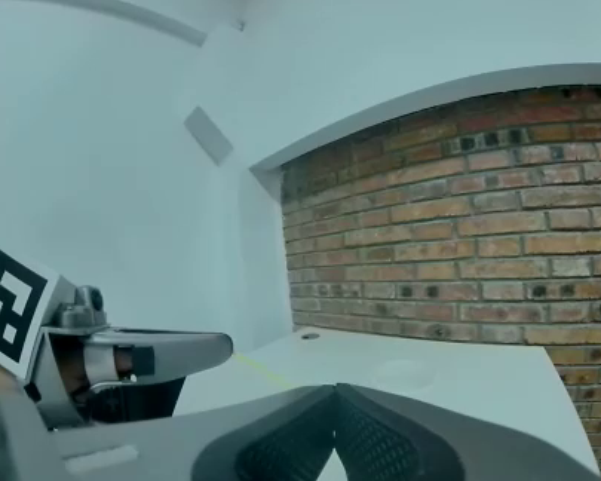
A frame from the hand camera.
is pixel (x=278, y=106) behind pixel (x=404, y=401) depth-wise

Yep

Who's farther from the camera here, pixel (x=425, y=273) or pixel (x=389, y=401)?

Pixel (x=425, y=273)

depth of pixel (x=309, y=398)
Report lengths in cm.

8.3 cm

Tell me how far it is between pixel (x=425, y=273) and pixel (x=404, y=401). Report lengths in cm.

59.6 cm

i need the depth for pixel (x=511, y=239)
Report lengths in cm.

42.6 cm

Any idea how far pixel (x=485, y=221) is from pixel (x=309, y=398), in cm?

63.2 cm

